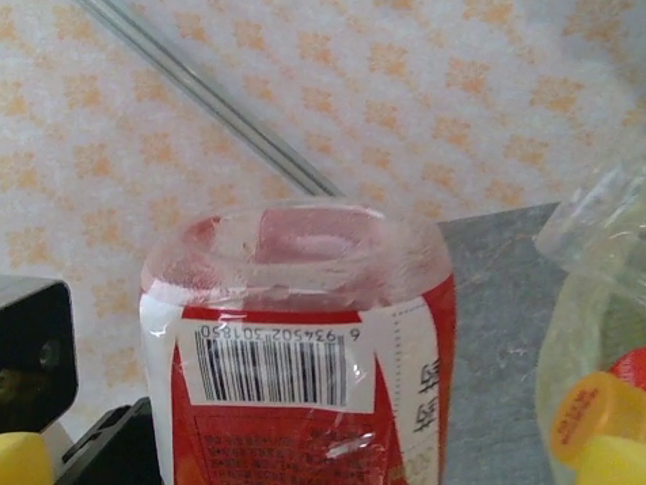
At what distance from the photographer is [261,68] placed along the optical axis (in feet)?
2.405

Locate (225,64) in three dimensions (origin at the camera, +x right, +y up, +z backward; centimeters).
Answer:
(-13.8, 25.2, -75.7)

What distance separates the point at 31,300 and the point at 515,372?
547 mm

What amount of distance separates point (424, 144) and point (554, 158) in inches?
6.49

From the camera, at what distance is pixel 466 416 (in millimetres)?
601

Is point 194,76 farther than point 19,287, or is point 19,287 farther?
point 194,76

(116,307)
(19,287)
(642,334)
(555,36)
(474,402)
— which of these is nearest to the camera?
(19,287)

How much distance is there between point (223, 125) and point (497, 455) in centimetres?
59.5

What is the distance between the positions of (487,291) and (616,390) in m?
0.562

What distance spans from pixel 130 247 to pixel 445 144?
448 mm

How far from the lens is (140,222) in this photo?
29.11 inches

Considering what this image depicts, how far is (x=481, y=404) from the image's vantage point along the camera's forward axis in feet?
1.960

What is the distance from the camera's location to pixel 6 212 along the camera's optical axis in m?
0.643

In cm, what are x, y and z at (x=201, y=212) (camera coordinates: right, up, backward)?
(-18.3, 4.4, -79.5)

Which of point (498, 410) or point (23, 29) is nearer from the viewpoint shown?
point (498, 410)

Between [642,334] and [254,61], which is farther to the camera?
[254,61]

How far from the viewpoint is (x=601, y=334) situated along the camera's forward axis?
228 millimetres

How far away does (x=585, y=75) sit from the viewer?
529 millimetres

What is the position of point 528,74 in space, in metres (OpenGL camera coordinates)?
(0.212, 0.174, -0.555)

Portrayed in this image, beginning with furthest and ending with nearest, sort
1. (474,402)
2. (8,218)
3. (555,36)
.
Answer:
(8,218)
(474,402)
(555,36)

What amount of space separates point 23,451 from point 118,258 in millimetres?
674

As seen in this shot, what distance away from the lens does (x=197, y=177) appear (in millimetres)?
796

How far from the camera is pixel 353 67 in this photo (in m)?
0.655
